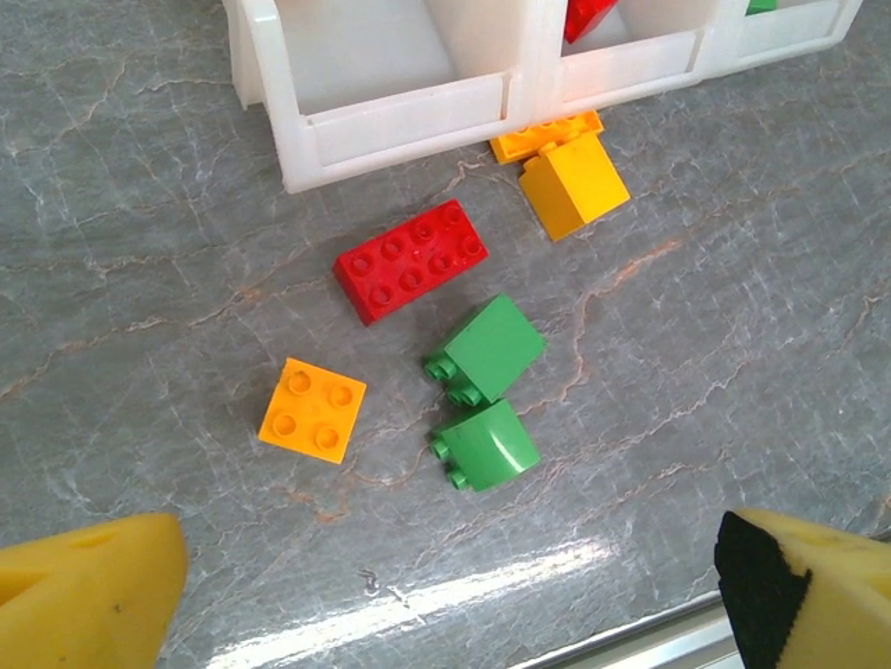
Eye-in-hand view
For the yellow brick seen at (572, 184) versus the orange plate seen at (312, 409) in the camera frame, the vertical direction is up.
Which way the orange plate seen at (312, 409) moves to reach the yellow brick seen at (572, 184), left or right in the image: right.
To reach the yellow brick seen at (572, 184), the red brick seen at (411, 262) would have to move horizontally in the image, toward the right.
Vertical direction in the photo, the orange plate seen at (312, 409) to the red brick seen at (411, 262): up.
